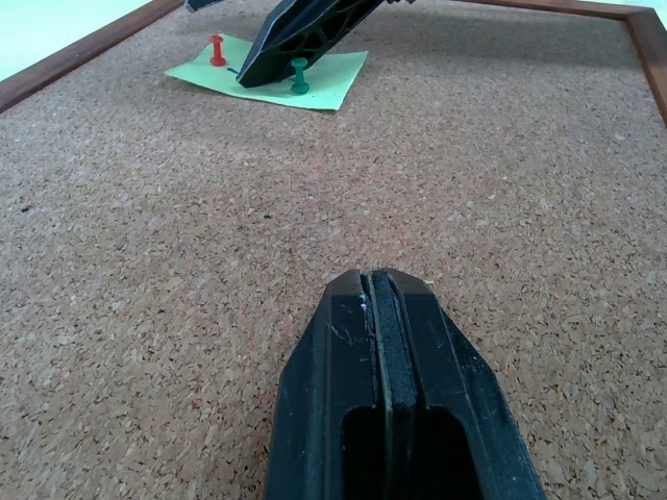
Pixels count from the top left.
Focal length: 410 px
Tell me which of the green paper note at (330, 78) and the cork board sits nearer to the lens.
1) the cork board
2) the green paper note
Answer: 1
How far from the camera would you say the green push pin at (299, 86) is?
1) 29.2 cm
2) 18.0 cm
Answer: 2
